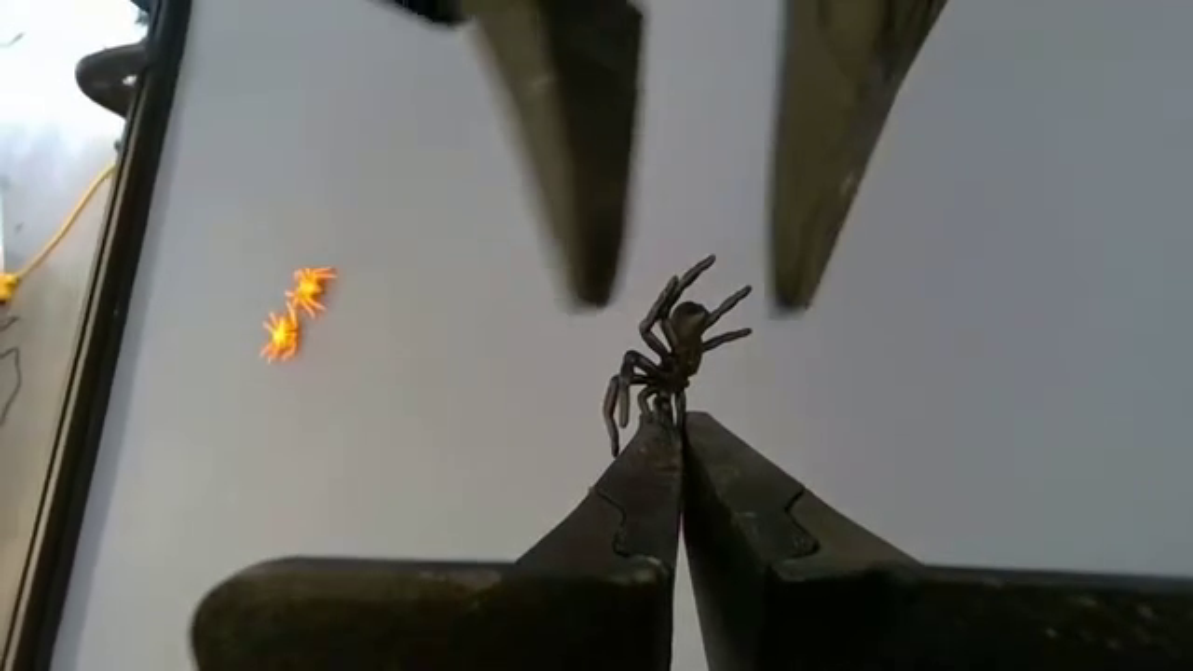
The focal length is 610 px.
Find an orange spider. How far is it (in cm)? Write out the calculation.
Pixel: (280, 347)
Opposite edges: (278, 359), (283, 315)
Size in the image = √((283 − 278)² + (359 − 315)²) = 44 px
True size ≈ 2.6 cm
Distance = focal length × true size / size in the image = 610 × 2.6 / 44 = 36.0 cm
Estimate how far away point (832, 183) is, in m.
0.084
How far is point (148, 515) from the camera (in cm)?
35.1
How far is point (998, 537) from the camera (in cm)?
18.2
